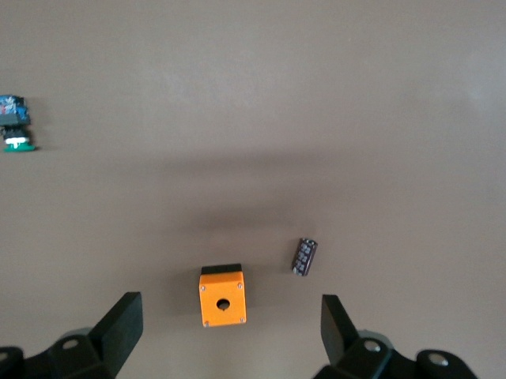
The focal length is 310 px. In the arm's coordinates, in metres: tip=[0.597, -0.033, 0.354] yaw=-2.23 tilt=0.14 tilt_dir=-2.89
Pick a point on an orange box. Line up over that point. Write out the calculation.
Orange box: pixel (221, 296)
Going straight down, the gripper lands at: (223, 184)
Error right in the image ≈ -0.010 m
Error up in the image ≈ -0.175 m
Image right, in the arm's axes = (cos(yaw), sin(yaw)) = (cos(-2.23), sin(-2.23)) = (-0.612, -0.790)
Image up, in the arm's axes = (-sin(yaw), cos(yaw)) = (0.790, -0.612)
Move = error right × image right + error up × image up = -0.010 × (-0.612, -0.790) + (-0.175) × (0.790, -0.612) = (-0.132, 0.115) m
Goal = tip + move = (0.597, -0.033) + (-0.132, 0.115) = (0.465, 0.082) m
Distance to move = √((-0.132)² + 0.115²) = 0.175 m
Lined up already (within 0.02 m)? 0.175 ≥ 0.02, so no
